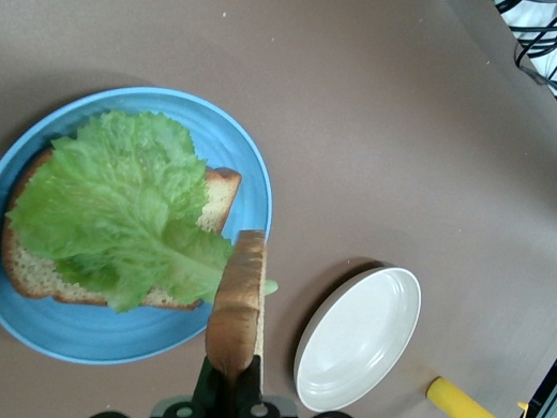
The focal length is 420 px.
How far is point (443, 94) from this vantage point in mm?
450

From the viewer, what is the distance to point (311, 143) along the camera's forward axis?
0.366 m

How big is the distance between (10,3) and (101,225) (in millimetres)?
125

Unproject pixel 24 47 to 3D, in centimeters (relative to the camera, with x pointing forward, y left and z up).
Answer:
(22.0, 13.9, 8.8)

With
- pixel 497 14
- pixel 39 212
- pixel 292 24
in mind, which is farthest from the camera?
pixel 497 14

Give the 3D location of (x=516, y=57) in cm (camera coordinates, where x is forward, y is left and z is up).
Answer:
(50.6, -28.0, 17.8)

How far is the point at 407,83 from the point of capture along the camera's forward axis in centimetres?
41.0

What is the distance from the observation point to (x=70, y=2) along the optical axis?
8.90 inches

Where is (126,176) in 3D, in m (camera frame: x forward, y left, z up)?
(0.246, 0.092, 0.020)

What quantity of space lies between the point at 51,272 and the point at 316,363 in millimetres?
337

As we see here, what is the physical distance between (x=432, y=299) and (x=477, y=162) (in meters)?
0.206

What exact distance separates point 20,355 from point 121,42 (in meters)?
0.223

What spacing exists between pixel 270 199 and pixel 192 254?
8.3 cm

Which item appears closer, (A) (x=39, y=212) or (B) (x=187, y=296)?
(A) (x=39, y=212)

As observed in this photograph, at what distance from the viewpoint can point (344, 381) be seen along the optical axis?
21.09 inches

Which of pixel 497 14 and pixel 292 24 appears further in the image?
pixel 497 14

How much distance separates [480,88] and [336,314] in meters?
0.305

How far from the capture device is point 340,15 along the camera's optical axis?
0.336 metres

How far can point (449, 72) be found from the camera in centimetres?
44.3

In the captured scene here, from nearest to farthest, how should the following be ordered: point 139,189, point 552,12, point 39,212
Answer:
point 39,212, point 139,189, point 552,12

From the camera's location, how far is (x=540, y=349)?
1.085m

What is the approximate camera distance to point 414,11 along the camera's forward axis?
38.1cm

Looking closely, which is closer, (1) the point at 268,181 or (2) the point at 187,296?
(2) the point at 187,296
